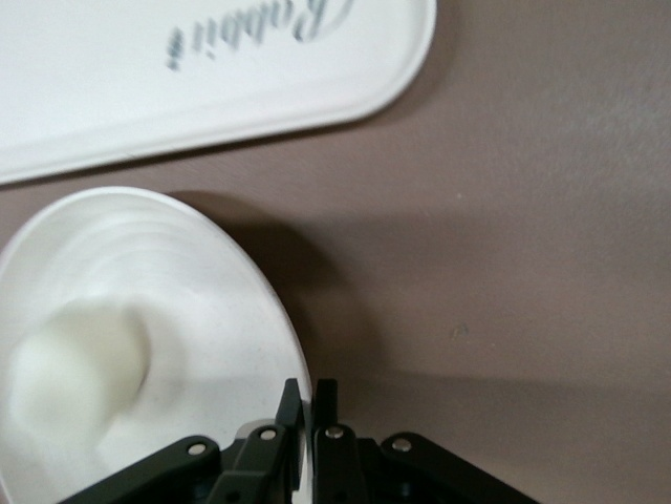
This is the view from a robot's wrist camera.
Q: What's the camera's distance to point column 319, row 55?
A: About 159 millimetres.
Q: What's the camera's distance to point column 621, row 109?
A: About 133 millimetres.
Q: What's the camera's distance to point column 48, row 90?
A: About 202 millimetres.
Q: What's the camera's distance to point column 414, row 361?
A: About 167 millimetres.
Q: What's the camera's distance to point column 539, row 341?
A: About 151 millimetres.
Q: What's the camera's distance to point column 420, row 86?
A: About 151 millimetres.
